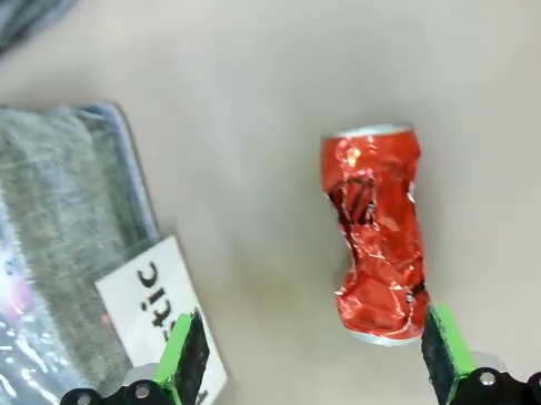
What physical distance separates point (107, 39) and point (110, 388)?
200 millimetres

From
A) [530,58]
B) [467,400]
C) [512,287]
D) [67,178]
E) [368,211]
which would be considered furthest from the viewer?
[512,287]

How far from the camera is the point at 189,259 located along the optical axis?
0.820ft

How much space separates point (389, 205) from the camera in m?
0.197

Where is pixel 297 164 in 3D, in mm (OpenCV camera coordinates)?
(16, -22, 237)

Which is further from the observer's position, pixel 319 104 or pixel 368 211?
pixel 319 104

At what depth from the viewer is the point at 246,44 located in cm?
22.4

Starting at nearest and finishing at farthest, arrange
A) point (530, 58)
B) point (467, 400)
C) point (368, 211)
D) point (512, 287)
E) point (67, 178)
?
1. point (467, 400)
2. point (67, 178)
3. point (368, 211)
4. point (530, 58)
5. point (512, 287)

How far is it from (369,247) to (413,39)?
129mm

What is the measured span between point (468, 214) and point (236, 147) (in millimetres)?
153

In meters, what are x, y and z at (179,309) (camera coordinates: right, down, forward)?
(-0.055, 0.063, 0.232)

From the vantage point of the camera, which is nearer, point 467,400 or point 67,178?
point 467,400

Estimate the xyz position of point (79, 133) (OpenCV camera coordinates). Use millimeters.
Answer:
(-100, -36, 192)

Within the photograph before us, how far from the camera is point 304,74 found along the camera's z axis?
226 mm

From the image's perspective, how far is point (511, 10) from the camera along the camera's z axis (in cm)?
21.1

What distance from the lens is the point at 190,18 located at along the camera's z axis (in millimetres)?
222

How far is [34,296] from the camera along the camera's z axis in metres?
0.138

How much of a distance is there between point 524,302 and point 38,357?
0.374 m

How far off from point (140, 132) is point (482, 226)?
22.8 centimetres

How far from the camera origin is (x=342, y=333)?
10.08 inches

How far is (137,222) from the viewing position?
0.234 metres

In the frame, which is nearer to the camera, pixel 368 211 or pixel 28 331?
pixel 368 211
